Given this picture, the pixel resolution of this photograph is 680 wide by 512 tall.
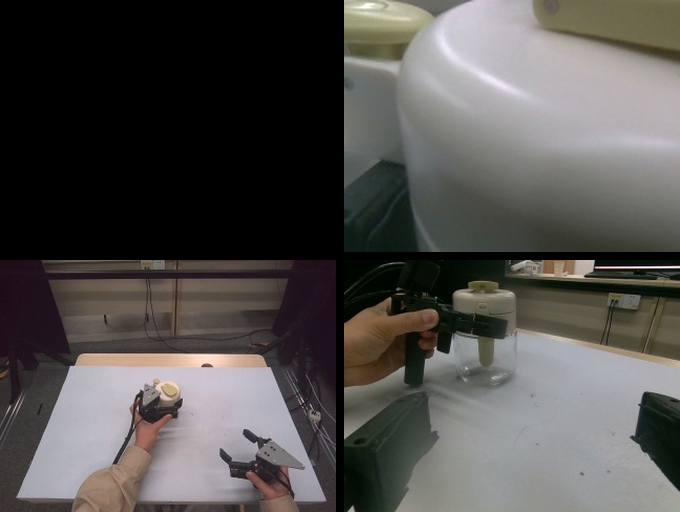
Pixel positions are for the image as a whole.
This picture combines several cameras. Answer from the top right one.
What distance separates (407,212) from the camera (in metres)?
0.075

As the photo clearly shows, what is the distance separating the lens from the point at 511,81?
0.057 meters

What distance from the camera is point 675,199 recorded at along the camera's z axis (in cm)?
4.1

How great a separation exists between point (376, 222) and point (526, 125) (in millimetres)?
35

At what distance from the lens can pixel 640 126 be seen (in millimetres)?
47

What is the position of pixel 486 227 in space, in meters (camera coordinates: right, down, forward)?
(-0.004, 0.015, 0.054)

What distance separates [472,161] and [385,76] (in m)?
0.044

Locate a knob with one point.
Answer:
(371, 21)

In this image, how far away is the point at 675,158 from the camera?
0.043 meters

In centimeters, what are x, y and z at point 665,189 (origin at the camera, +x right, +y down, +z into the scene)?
(1.9, 0.8, 4.2)

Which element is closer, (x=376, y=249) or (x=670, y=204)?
(x=670, y=204)

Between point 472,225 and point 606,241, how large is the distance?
2.1cm

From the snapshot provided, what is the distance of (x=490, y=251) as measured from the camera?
0.055 meters

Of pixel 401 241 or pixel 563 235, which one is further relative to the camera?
pixel 401 241

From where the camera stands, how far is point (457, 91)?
2.29 inches

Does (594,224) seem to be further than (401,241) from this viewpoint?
No

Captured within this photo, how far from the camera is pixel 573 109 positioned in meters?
0.050
